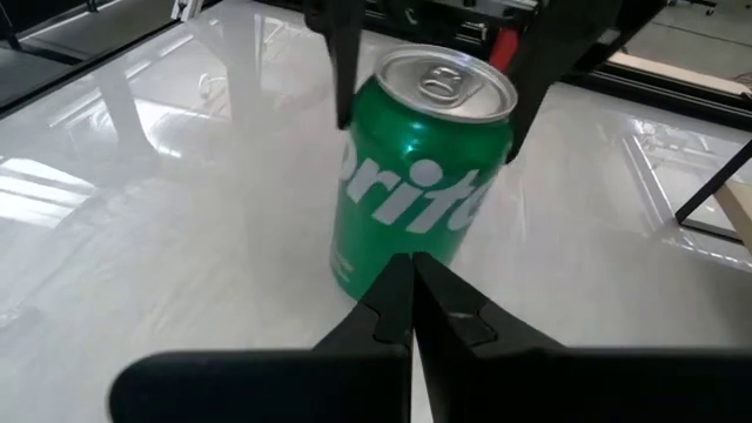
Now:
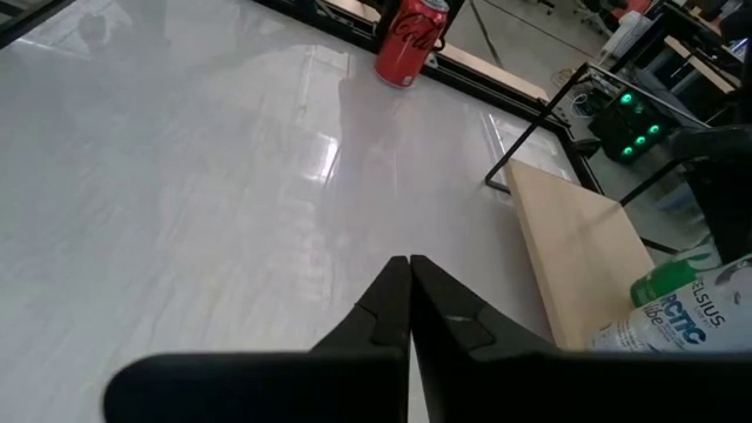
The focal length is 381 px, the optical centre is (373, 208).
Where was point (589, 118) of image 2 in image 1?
out of view
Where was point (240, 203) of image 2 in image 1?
[278, 272]
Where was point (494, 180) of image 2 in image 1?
[693, 218]
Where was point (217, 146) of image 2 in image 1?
[264, 190]
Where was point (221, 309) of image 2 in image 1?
out of view
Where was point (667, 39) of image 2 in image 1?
out of view
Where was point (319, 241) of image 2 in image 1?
hidden
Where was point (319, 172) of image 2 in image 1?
hidden
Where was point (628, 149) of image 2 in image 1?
out of view
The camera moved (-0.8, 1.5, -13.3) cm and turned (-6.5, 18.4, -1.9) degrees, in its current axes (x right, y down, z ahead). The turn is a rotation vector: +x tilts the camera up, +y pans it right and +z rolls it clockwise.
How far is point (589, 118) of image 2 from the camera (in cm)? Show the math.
Same point in image 1: out of view, so can't triangulate
Depth ≈ 358.5 cm
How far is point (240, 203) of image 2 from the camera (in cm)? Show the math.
Same point in image 1: (278, 272)
Lens distortion: small
Without the rotation = (278, 272) rotated by (6.5, -18.4, 1.9) degrees = (132, 228)
Disparity in x = 132 - 240 = -108 px
Pixels from centre = 132 - 373 = -241 px
Depth = (focal length · move right - pixels from centre · move ahead) / disparity = (381 · (-0.8) - (-241) · (-13.3)) / (-108) = (-304.8 - 3205.3) / (-108) = -3510.1 / (-108) = 32.5 cm
